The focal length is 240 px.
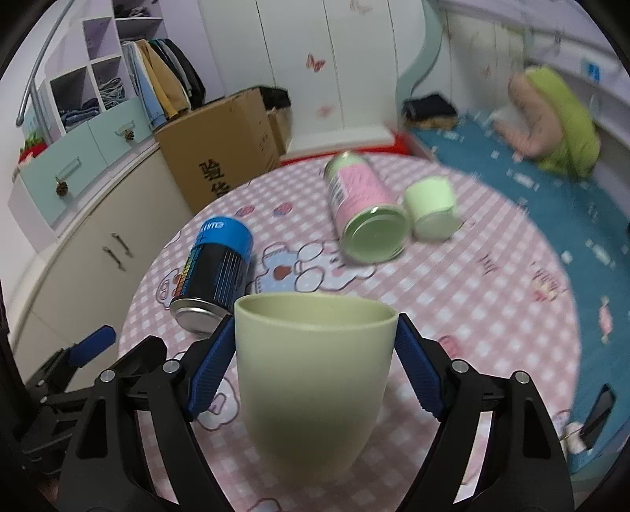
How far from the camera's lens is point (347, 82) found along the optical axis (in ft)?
4.165

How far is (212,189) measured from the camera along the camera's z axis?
1.044m

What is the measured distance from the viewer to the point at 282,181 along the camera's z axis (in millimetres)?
409

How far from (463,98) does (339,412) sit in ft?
6.364

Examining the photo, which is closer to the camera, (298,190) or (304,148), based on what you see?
(298,190)

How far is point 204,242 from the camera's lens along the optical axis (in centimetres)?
21.7

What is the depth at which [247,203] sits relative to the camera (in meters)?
0.384

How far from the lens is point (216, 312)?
17.9 cm

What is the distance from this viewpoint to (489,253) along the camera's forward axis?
0.217 meters

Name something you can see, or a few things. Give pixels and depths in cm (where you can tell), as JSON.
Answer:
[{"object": "cup", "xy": [315, 378], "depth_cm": 8.0}, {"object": "table", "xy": [492, 315], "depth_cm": 17.0}, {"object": "pink can", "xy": [362, 213], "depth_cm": 20.2}, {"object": "bed", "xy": [551, 205]}]

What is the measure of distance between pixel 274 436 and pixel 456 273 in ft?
0.699

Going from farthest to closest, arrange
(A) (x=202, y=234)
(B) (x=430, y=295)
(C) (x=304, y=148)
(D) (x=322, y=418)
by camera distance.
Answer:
(C) (x=304, y=148) > (A) (x=202, y=234) > (B) (x=430, y=295) > (D) (x=322, y=418)

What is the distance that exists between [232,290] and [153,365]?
101 mm

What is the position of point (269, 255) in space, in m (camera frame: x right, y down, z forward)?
(-0.054, 0.003, 0.283)

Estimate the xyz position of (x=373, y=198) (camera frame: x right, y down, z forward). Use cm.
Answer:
(5.2, -5.0, 21.0)

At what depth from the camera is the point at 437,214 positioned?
212 millimetres

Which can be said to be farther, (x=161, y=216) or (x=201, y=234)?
(x=161, y=216)

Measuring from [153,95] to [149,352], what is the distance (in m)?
1.280
